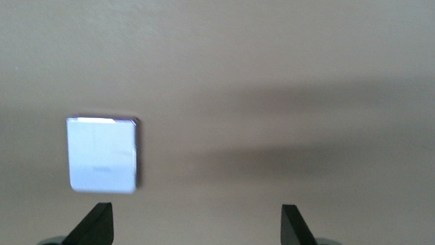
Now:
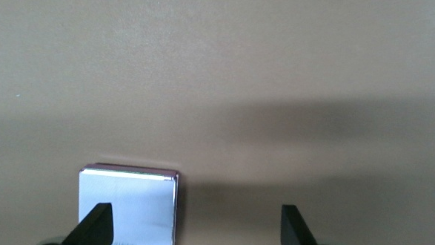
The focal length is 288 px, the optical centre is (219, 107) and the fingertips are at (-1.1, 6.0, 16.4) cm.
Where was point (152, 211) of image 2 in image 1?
[119, 144]
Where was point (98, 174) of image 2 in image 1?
[81, 121]
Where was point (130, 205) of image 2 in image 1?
[103, 141]
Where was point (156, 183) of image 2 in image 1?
[122, 125]
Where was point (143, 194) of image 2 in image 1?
[112, 133]
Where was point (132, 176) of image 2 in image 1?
[105, 122]
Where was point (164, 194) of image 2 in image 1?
[127, 132]
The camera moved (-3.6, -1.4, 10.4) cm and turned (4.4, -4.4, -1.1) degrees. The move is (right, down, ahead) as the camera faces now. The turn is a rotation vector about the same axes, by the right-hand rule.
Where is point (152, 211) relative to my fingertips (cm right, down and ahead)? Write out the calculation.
Match in image 1: (119, 144)
Lens distortion: small
Without the rotation = (119, 144) rotated by (-4.4, 4.4, 1.1) degrees = (141, 164)
Shift in y = 164 - 211 = -47 px
Pixels from centre = 164 - 107 = 57 px
Depth = (focal length × move down - pixels from centre × move ahead) / shift = (288 × (-1.4) - 57 × 10.4) / (-47) = (-403.2 - 592.8) / (-47) = -996 / (-47) = 21.2 cm
Right of the camera = (x - centre x) × depth / focal length = (152 - 219) × 21.2 / 288 = -4.9 cm
Down from the camera = (y - centre y) × depth / focal length = (211 - 107) × 21.2 / 288 = 7.7 cm
Offset = (right, down, depth) - fingertips = (-4.9, 7.7, 21.2) - (-1.1, 6.0, 16.4) = (-3.8, 1.7, 4.8) cm
Would the fingertips close on that exact spot? no
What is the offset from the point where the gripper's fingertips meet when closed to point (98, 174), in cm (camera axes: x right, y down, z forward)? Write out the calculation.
Match in image 1: (81, 121)
Lens distortion: small
Without the rotation = (81, 121) rotated by (-4.4, 4.4, 1.1) degrees = (106, 140)
Shift in y = 140 - 174 = -34 px
Pixels from centre = 140 - 107 = 33 px
Depth = (focal length × move down - pixels from centre × move ahead) / shift = (288 × (-1.4) - 33 × 10.4) / (-34) = (-403.2 - 343.2) / (-34) = -746.4 / (-34) = 22.0 cm
Right of the camera = (x - centre x) × depth / focal length = (98 - 219) × 22.0 / 288 = -9.2 cm
Down from the camera = (y - centre y) × depth / focal length = (174 - 107) × 22.0 / 288 = 5.1 cm
Offset = (right, down, depth) - fingertips = (-9.2, 5.1, 22.0) - (-1.1, 6.0, 16.4) = (-8.1, -0.9, 5.6) cm
Would the fingertips close on that exact spot? no
